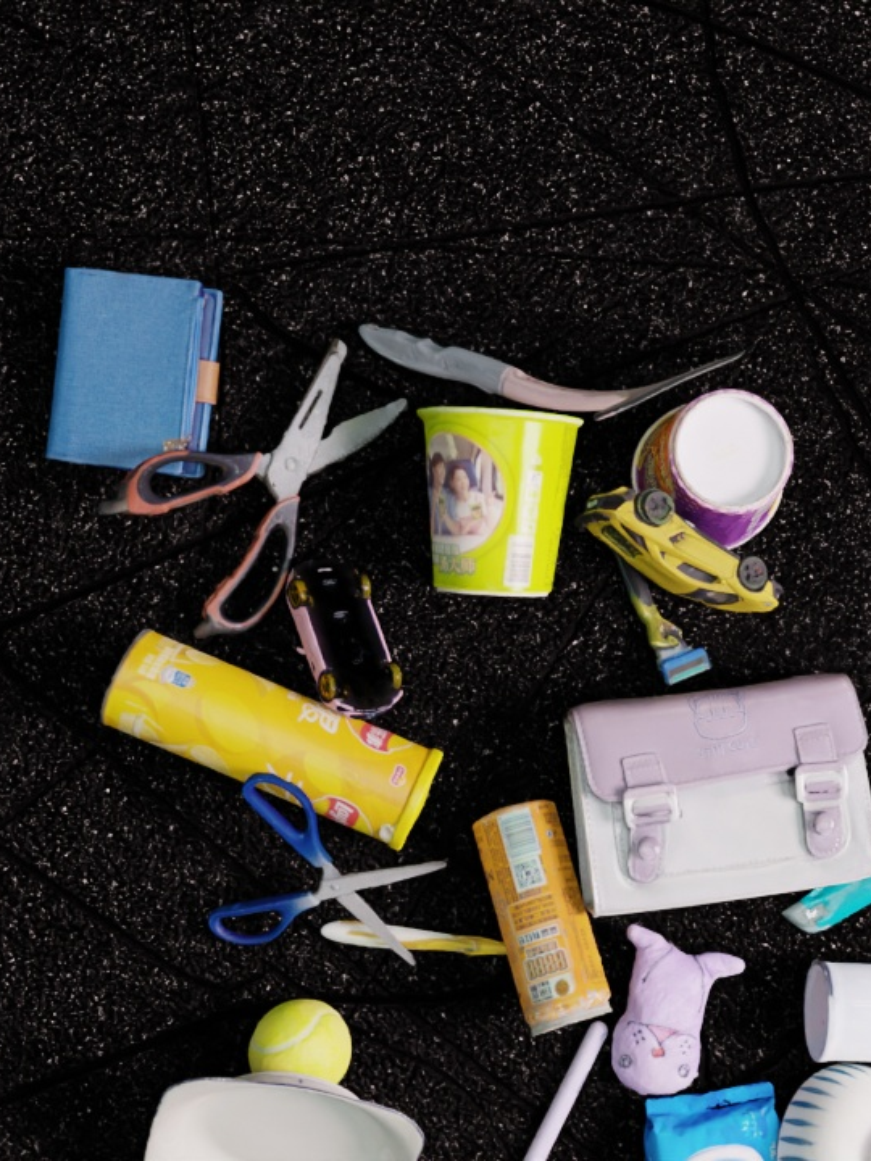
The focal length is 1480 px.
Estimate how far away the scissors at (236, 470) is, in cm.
100.8
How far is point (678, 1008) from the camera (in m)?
0.989
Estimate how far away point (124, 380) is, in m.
0.984
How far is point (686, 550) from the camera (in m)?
0.992
